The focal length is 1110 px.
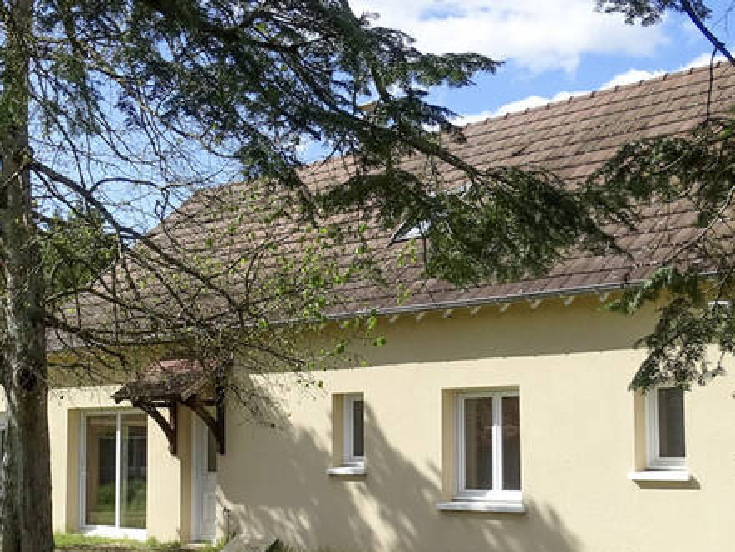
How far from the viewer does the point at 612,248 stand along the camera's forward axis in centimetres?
599

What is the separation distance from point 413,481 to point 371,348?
180 centimetres

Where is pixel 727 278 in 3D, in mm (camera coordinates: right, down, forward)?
(1909, 25, 6173)

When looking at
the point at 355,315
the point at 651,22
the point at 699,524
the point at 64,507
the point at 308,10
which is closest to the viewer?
the point at 308,10

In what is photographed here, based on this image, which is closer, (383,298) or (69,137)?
(69,137)

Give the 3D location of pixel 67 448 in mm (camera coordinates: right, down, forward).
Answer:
(-5063, 2904, 18252)

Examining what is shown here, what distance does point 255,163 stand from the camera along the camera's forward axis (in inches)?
195

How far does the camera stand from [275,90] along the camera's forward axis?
495 cm

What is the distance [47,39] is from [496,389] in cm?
897

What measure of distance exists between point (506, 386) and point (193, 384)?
14.7 feet

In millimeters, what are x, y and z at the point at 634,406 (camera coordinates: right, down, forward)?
(2764, 1381, 11877)

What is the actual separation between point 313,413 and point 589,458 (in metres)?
4.20

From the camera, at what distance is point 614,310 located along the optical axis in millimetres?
6305

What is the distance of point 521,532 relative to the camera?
12.7 m

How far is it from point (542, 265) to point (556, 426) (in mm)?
6876

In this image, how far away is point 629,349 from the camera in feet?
39.4

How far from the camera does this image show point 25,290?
7270 millimetres

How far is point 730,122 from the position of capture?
20.0 ft

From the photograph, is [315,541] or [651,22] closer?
[651,22]

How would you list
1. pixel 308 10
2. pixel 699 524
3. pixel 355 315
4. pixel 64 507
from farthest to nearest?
pixel 64 507 → pixel 355 315 → pixel 699 524 → pixel 308 10

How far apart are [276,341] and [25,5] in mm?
3804

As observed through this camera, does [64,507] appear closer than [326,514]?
No

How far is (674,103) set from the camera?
46.6 ft
